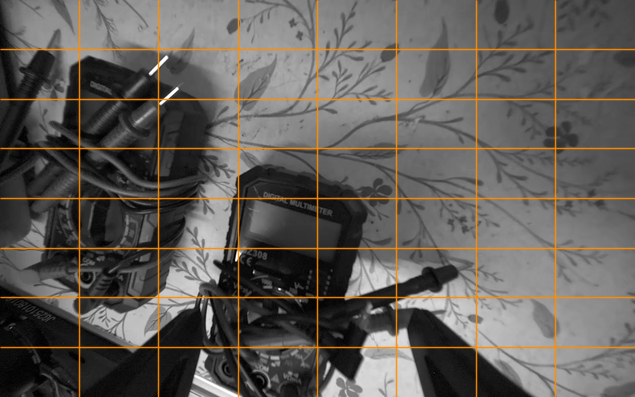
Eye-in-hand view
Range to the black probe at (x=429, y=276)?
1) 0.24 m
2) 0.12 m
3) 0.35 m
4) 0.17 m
2)
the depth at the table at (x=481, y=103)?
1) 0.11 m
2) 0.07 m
1)
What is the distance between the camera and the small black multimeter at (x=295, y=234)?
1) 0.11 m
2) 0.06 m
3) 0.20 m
1)
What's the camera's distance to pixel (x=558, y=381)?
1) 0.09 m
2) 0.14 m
2)
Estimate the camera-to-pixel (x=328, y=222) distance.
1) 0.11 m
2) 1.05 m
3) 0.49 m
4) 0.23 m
1)
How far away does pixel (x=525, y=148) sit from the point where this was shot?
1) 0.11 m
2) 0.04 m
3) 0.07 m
1)
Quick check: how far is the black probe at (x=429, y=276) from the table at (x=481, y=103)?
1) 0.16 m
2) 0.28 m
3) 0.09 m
3)
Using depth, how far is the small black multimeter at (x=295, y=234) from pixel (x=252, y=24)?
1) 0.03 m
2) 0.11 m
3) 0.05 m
2)
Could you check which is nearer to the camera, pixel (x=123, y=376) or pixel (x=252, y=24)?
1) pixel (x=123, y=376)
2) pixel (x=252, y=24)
1)
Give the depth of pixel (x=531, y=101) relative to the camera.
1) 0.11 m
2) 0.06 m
1)
